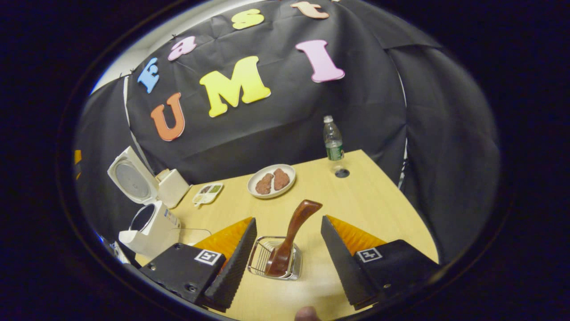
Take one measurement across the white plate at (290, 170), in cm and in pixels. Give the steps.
True size ≈ 20.0 cm
Edge pixels: (248, 189), (295, 173)
Size in the image = √((295 − 248)² + (189 − 173)²) = 50 px
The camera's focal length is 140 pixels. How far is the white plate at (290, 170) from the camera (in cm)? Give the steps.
Distance = focal length × true size ÷ size in the image = 140 × 20.0 ÷ 50 = 56.0 cm
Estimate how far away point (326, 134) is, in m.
0.451
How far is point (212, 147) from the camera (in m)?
0.734
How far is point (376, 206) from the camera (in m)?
0.303
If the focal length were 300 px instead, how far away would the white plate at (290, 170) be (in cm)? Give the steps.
Distance = focal length × true size ÷ size in the image = 300 × 20.0 ÷ 50 = 120.0 cm
